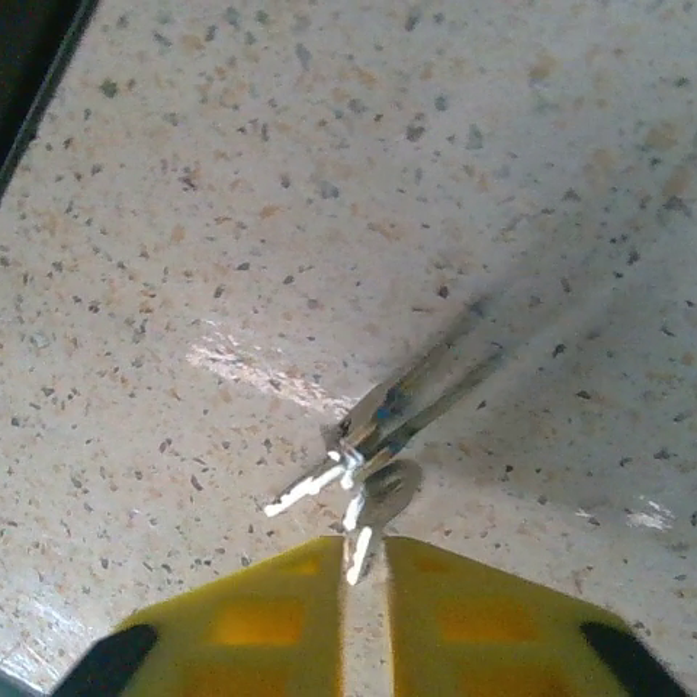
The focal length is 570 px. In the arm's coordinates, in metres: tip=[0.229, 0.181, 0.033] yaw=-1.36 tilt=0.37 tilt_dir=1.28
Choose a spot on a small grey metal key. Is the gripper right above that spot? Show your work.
Small grey metal key: pixel (384, 416)
Spot straight below the gripper: (402, 495)
Gap right in the picture ≈ -0.005 m
Gap up in the picture ≈ 0.016 m
Picture right, in the arm's axes = (cos(yaw), sin(yaw)) = (cos(-1.36), sin(-1.36)) = (0.209, -0.978)
Picture up, in the arm's axes = (-sin(yaw), cos(yaw)) = (0.978, 0.209)
Move = gap right × picture right + gap up × picture up = -0.005 × (0.209, -0.978) + 0.016 × (0.978, 0.209) = (0.015, 0.008) m
New position = tip + move = (0.229, 0.181) + (0.015, 0.008) = (0.244, 0.189) m
Distance to move = √(0.015² + 0.008²) = 0.017 m
Lined up (within 0.02 m)? 0.017 < 0.02, so yes
